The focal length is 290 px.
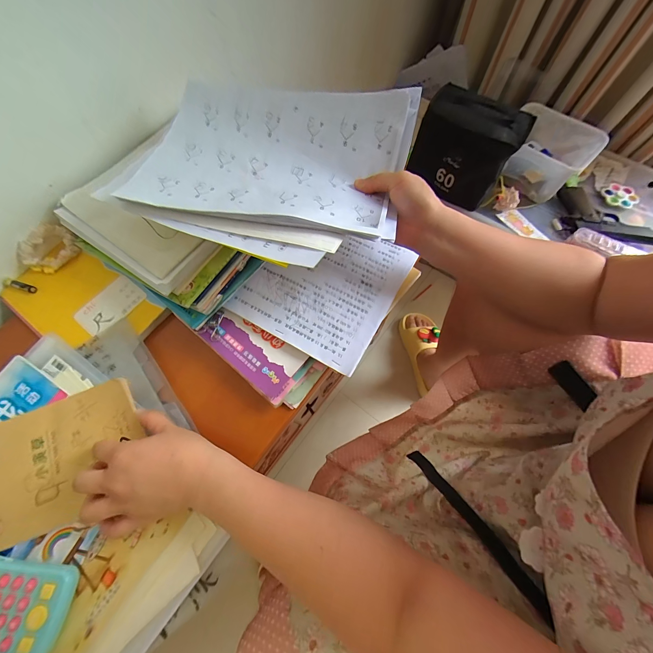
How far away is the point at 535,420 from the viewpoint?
0.402 m

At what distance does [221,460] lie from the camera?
281 millimetres

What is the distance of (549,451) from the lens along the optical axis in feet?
1.135

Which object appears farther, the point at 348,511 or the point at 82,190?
the point at 82,190

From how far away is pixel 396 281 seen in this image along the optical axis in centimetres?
38.5

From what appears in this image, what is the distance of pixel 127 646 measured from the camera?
0.263m

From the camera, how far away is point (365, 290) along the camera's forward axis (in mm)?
379

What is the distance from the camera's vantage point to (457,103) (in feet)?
1.799

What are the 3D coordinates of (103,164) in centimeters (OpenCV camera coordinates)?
(-32.9, -24.0, 42.7)

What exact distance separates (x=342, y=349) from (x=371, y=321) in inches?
2.08

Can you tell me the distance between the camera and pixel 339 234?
0.952ft

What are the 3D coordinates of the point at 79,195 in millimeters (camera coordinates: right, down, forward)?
(-333, -177, 389)

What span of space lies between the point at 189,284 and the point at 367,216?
0.232 metres

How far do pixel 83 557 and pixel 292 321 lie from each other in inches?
12.80

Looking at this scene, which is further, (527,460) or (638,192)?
(638,192)

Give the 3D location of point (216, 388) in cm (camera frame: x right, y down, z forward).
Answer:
(-14.3, 8.1, 37.5)

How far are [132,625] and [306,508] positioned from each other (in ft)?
0.645

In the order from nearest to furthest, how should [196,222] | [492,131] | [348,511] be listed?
1. [348,511]
2. [196,222]
3. [492,131]

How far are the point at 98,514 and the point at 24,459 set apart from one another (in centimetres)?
13.7

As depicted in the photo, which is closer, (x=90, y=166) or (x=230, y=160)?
(x=230, y=160)

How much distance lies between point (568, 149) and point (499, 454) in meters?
0.718

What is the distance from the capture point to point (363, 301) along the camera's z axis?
1.222 feet

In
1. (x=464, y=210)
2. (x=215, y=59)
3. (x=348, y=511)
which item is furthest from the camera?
(x=464, y=210)
